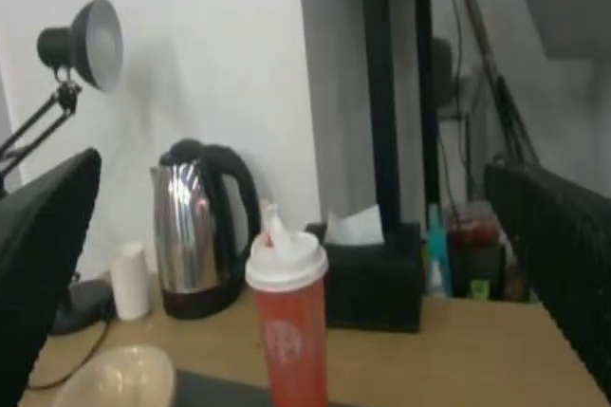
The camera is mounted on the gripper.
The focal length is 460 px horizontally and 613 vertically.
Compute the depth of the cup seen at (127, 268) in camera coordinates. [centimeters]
I'd say 84.8 centimeters.

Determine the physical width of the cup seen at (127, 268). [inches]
The cup seen at (127, 268): about 2.7 inches.

